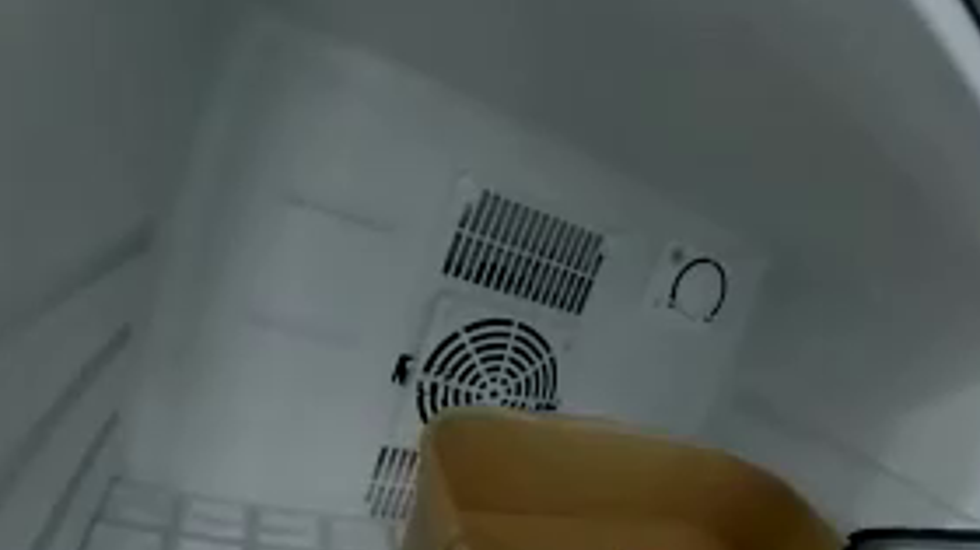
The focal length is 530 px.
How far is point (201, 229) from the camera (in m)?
0.209
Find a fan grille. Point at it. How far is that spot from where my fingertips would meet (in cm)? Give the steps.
Where the fingertips would meet: pixel (572, 543), depth ≈ 11.0 cm
Fan grille: pixel (484, 376), depth ≈ 27.4 cm
Forward = object depth − fingertip depth = 27.4 − 11.0 = 16.4 cm
Right of the fingertips ≈ -3.5 cm
Down from the fingertips ≈ -1.4 cm
Total distance = √(forward² + right² + down²) = √(16.4² + (-3.5)² + (-1.4)²) = 16.8 cm
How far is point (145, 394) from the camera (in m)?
0.211
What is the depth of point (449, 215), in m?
0.256
